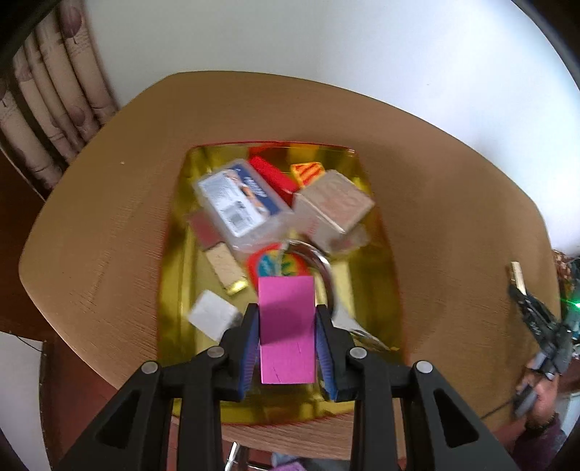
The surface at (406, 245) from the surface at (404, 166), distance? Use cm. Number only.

14.1

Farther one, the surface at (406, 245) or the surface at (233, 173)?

surface at (406, 245)

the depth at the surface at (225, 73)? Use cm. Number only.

40.1

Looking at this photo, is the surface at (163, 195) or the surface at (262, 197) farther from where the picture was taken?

surface at (163, 195)

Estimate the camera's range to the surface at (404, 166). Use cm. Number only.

29.8

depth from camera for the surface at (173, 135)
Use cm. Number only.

30.7

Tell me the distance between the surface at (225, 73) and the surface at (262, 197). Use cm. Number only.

44.2

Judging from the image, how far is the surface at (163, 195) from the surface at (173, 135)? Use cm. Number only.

14.1

